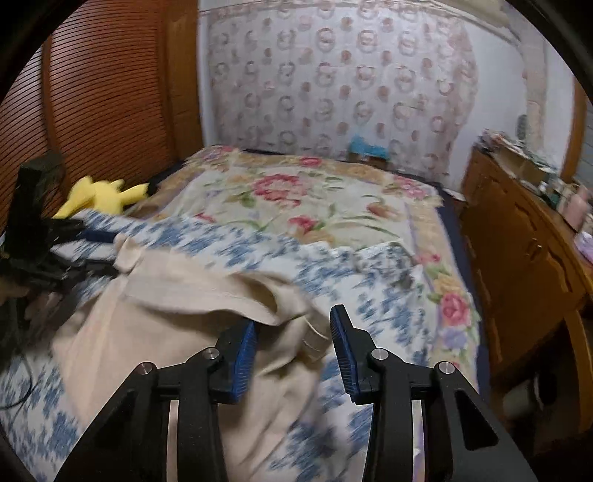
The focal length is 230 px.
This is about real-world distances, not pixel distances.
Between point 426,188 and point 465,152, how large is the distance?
85.1 cm

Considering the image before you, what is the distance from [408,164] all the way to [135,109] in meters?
1.84

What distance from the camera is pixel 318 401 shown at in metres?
0.14

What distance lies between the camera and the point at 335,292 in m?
0.22

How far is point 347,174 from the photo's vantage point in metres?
1.07

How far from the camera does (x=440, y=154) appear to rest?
138.6cm

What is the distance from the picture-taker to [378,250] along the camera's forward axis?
0.65 m

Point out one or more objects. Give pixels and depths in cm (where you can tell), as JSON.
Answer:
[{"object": "yellow plush toy", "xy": [100, 197]}, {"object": "floral bedspread", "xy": [297, 208], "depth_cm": 83.2}]

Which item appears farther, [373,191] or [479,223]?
[479,223]

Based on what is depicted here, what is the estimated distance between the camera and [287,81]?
1.44 m

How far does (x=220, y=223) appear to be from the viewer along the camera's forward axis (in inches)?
29.20

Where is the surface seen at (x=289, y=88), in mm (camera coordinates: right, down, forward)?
(-47, -1296, 1482)

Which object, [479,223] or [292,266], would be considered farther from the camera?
[479,223]

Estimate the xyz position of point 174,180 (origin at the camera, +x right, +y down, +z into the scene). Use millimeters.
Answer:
(-580, -341, 951)

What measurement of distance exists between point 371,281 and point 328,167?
1.01 m

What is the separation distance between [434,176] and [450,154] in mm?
241

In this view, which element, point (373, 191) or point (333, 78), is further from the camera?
point (333, 78)

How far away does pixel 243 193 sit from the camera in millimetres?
916
